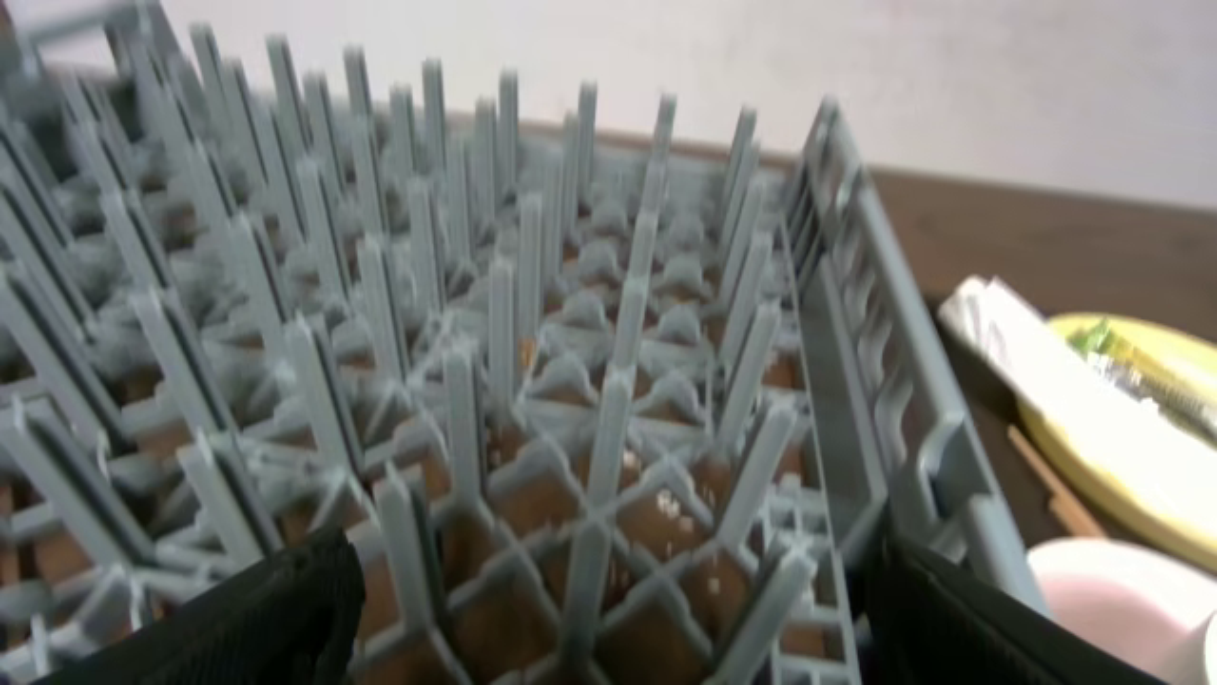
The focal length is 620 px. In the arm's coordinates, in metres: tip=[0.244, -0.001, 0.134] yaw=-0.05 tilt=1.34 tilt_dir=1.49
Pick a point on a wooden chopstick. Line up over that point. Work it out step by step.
Wooden chopstick: at (1067, 507)
Spot straight below the gripper: below the picture
Gap right in the picture ≈ 0.232 m
Gap up in the picture ≈ 0.123 m
Picture right, in the arm's axes = (cos(yaw), sin(yaw)) = (cos(-0.05), sin(-0.05)) = (0.999, -0.050)
Picture up, in the arm's axes = (-sin(yaw), cos(yaw)) = (0.050, 0.999)
Move = gap right * picture right + gap up * picture up = 0.232 * (0.999, -0.050) + 0.123 * (0.050, 0.999) = (0.238, 0.111) m
New position = tip + move = (0.244, -0.001) + (0.238, 0.111) = (0.482, 0.110) m
Length of the move = sqrt(0.238^2 + 0.111^2) = 0.263 m
Already lined up (within 0.02 m)? 0.263 >= 0.02, so no
